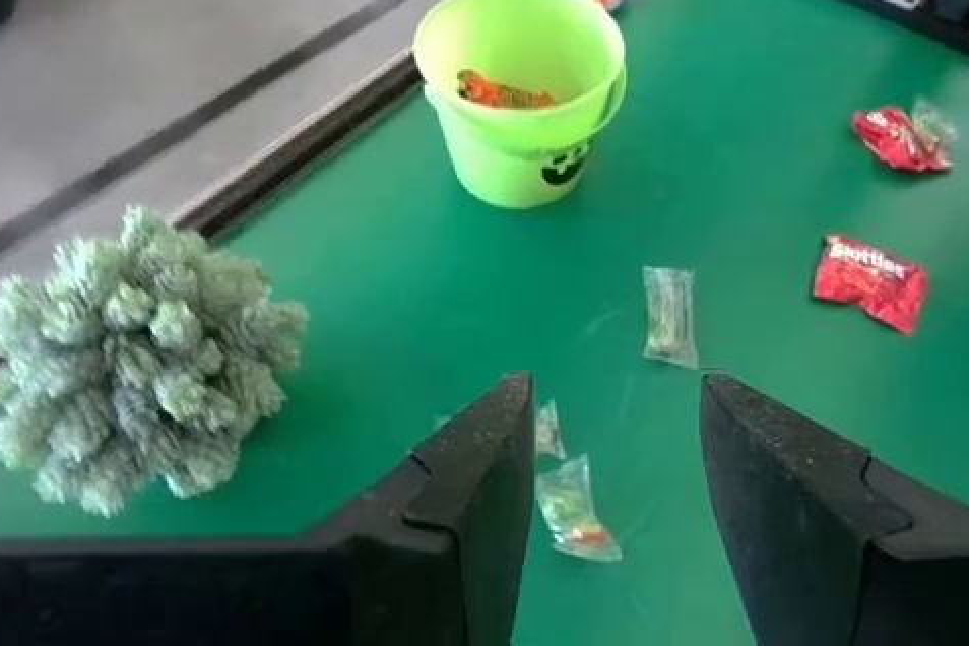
Measured along the approach axis, the fingertips are short of the red candy wrapper at x=868, y=279 by 374 mm.
Laterally, the red candy wrapper at x=868, y=279 lies away from the gripper tips by 222 mm right.
To grasp the spiky plant, the jaws have to slide left.
